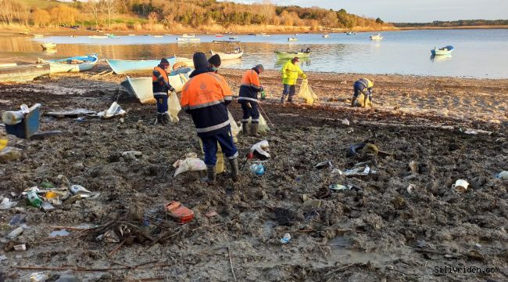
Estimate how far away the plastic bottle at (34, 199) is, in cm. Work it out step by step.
Edge pixels: (29, 191), (40, 207)
Physical size ≈ 24.8 cm
Size in the image = √((40 − 29)² + (207 − 191)²) = 19 px
Focal length ≈ 360 px
Depth = focal length × physical size ÷ size in the image = 360 × 24.8 ÷ 19 = 469.9 cm
